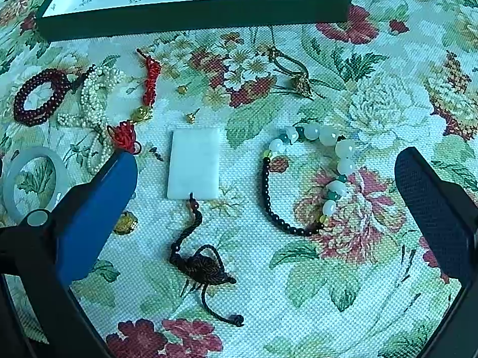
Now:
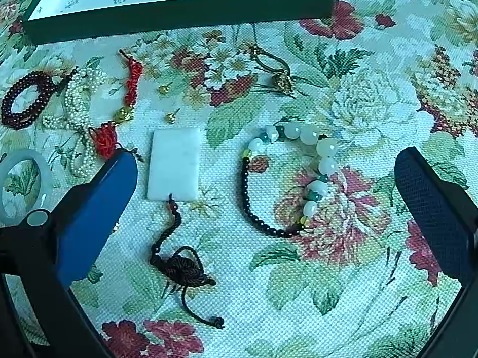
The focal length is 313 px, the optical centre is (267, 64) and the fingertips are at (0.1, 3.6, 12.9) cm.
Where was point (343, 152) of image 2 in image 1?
[360, 153]
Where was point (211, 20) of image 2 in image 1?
[228, 22]
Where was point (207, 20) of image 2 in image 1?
[225, 21]
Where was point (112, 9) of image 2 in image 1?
[128, 8]
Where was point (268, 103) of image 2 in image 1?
[287, 105]
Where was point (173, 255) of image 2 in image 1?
[193, 254]
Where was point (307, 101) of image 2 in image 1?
[325, 103]
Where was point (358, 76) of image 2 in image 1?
[374, 80]
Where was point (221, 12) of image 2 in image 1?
[239, 14]
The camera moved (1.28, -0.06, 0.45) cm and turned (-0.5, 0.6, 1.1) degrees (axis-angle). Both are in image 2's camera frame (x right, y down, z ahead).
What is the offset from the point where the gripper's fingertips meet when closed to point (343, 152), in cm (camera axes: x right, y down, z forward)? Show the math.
Match in image 1: (360, 153)
Lens distortion: too large to triangulate
Depth ≈ 20.7 cm
Right of the camera ≈ 5.3 cm
Down from the camera ≈ 6.1 cm
Offset = (right, down, depth) - fingertips = (5.3, 6.1, 20.7) - (0.1, 3.6, 12.9) = (5.2, 2.5, 7.8) cm
Between the fingers? no
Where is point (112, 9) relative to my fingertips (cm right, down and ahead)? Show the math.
Match in image 1: (128, 8)
Lens distortion: too large to triangulate
Depth ≈ 26.2 cm
Right of the camera ≈ -14.3 cm
Down from the camera ≈ -5.1 cm
Offset = (right, down, depth) - fingertips = (-14.3, -5.1, 26.2) - (0.1, 3.6, 12.9) = (-14.4, -8.7, 13.3) cm
Between the fingers? no
